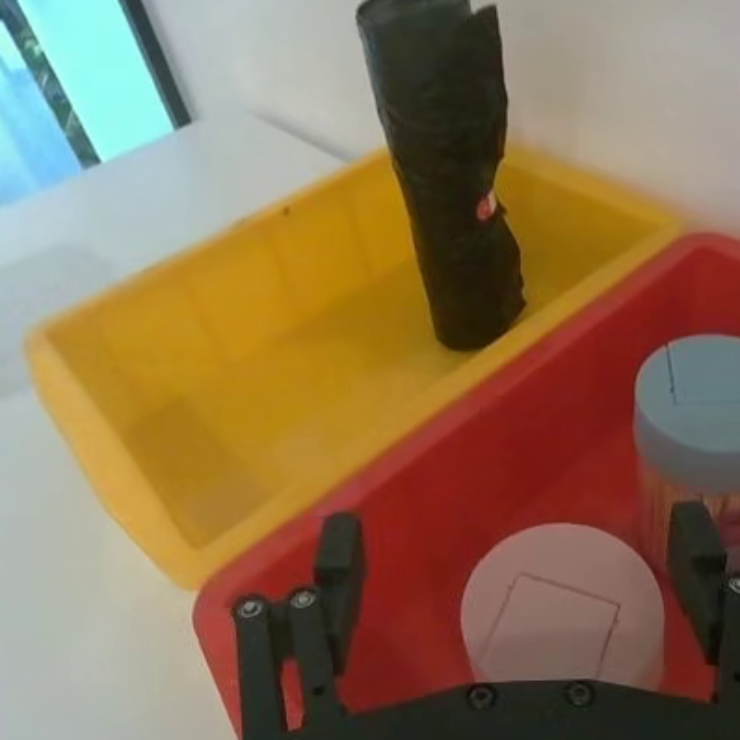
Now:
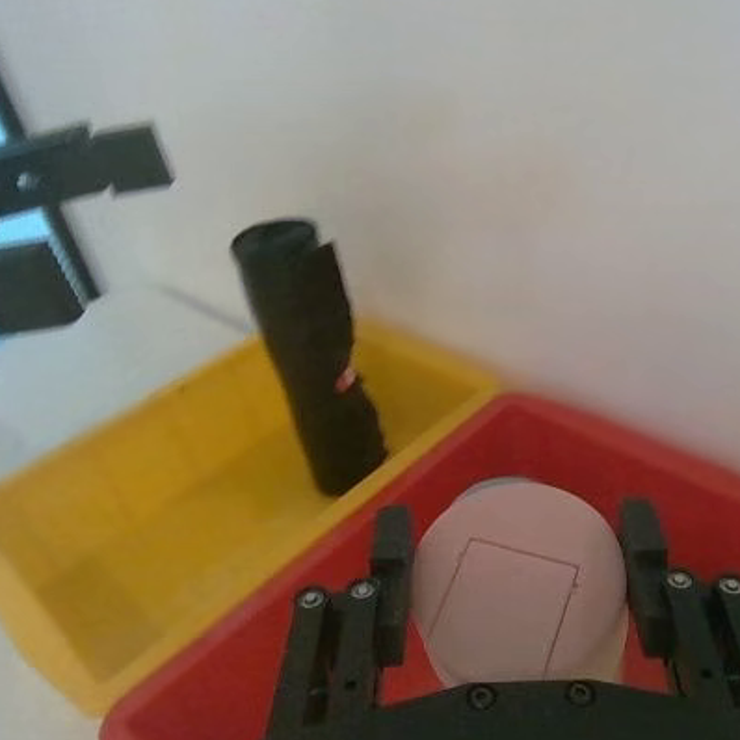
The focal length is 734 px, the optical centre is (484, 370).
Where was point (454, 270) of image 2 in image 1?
[631, 73]
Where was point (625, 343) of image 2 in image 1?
out of view
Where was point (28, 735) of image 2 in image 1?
[117, 590]
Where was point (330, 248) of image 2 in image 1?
[487, 16]
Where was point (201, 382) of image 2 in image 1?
[309, 205]
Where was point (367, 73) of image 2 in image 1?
out of view
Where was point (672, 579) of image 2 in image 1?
on the gripper
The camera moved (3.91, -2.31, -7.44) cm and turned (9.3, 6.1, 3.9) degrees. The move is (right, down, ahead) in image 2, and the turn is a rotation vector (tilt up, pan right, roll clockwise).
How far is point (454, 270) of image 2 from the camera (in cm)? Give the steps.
Same point in image 1: (631, 73)
Lens distortion: small
Corrected for the turn = (631, 73) rotated by (-9.3, -6.1, -3.9) degrees = (531, 201)
Shift in x = 531 - 454 = 77 px
Pixels from centre = 531 - 484 = 47 px
Depth = (focal length × move right - pixels from centre × move ahead) / shift = (734 × 3.91 - 47 × (-7.44)) / 77 = (2869.94 - (-349.68)) / 77 = 3219.62 / 77 = 41.8 cm
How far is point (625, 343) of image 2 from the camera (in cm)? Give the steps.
Same point in image 1: out of view, so can't triangulate
Depth by eye ≈ 35.9 cm
